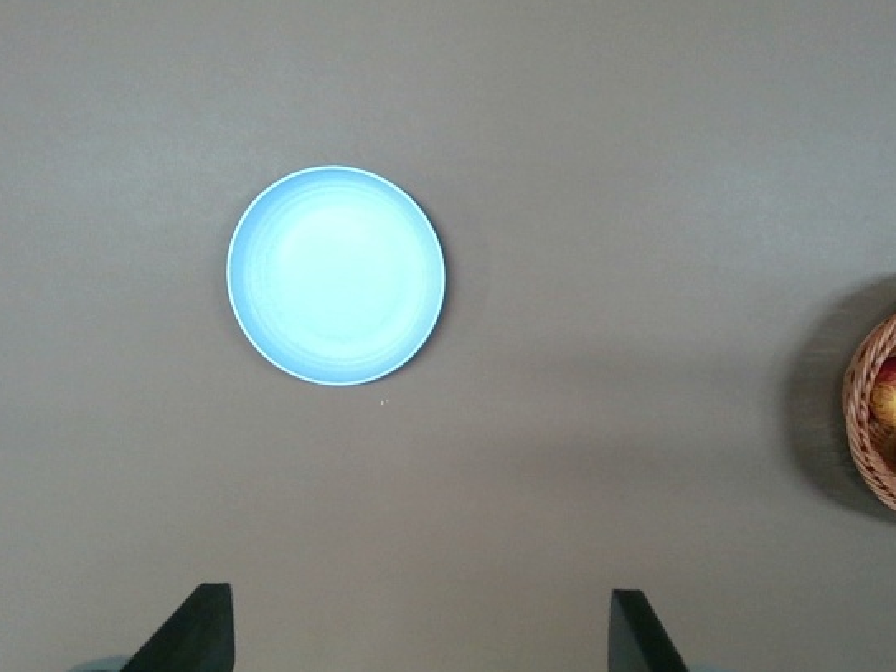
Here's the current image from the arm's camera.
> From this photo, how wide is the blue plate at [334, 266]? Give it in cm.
19.6 centimetres
